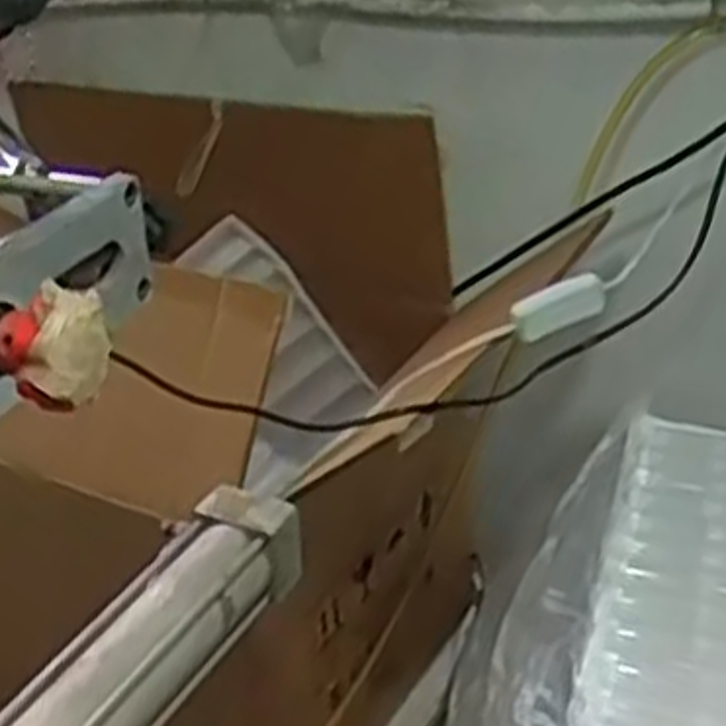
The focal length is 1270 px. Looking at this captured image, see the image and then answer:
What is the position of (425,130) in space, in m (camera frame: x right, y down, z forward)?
(0.047, -0.177, 0.975)

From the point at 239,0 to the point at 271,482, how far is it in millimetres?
421

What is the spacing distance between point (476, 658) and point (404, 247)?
383 mm

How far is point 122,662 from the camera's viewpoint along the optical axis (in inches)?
22.49

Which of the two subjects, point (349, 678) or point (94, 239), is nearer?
point (94, 239)

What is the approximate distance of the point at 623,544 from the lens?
2.487ft

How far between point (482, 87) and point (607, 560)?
48.2 centimetres

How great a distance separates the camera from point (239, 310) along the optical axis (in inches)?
33.56

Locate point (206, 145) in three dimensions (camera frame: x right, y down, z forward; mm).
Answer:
(-133, -185, 1075)

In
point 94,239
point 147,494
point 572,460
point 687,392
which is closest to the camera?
point 94,239

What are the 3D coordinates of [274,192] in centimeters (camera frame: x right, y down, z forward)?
(-7.4, -14.3, 106.8)

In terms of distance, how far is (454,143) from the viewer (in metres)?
1.145

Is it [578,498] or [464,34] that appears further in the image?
[464,34]

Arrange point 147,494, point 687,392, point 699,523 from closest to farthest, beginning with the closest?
point 699,523, point 147,494, point 687,392

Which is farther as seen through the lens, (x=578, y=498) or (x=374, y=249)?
(x=374, y=249)

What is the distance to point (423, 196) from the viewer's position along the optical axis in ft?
3.304

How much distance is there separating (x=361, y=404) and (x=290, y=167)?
8.42 inches

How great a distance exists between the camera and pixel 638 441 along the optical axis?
0.859 metres

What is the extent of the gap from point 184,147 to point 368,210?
181 mm

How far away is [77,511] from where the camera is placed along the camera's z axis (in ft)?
2.955

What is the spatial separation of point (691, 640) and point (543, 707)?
8.5cm

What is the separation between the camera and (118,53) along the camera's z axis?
1.139 meters

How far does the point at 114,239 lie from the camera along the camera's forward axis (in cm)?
46.1
